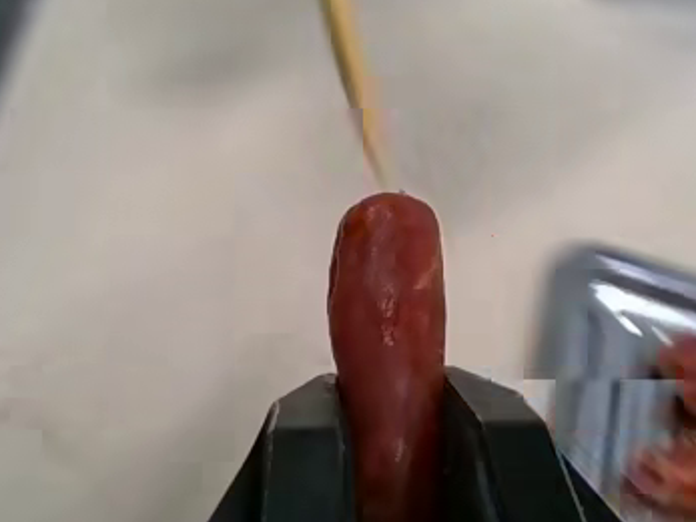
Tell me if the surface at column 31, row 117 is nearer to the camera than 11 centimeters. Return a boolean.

False

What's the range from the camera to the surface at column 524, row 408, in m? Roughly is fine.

0.08 meters

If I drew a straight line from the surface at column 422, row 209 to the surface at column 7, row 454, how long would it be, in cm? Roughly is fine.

13 centimeters

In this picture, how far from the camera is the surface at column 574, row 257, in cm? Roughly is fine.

25 centimeters

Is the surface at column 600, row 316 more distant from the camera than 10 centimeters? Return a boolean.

True

